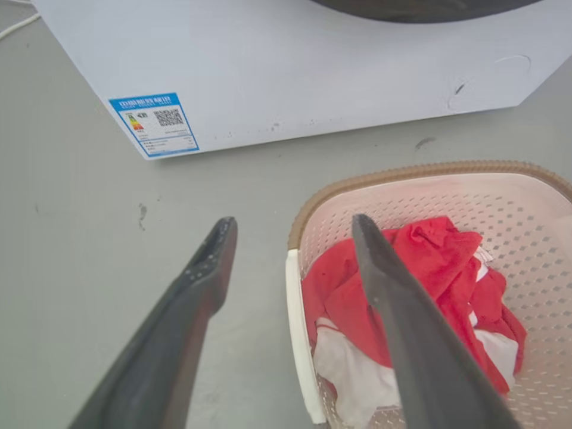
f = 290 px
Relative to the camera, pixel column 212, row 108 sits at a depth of 0.350 meters.
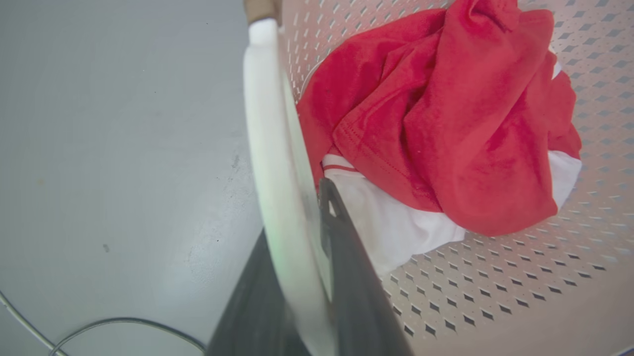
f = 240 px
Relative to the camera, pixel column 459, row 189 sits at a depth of 0.172 meters.
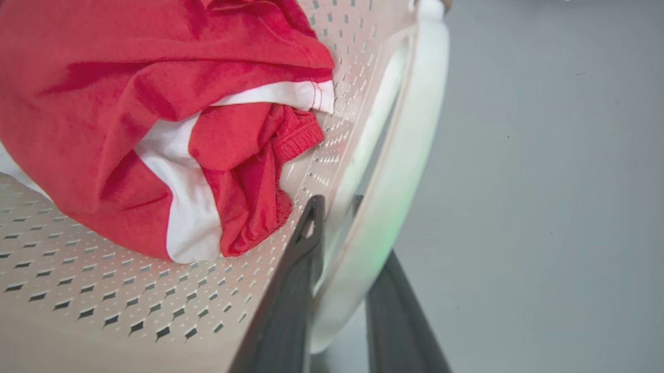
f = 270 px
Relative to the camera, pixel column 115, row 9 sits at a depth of 0.141 meters.
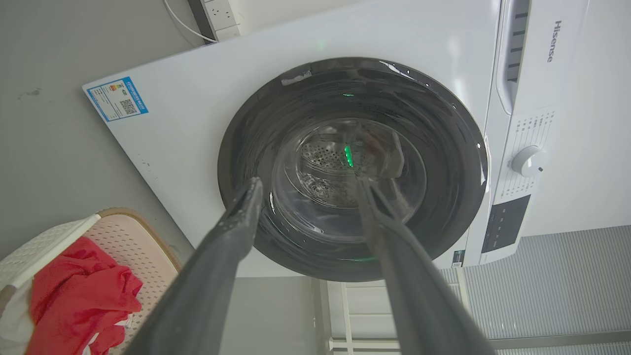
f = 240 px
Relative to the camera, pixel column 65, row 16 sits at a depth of 0.450 meters.
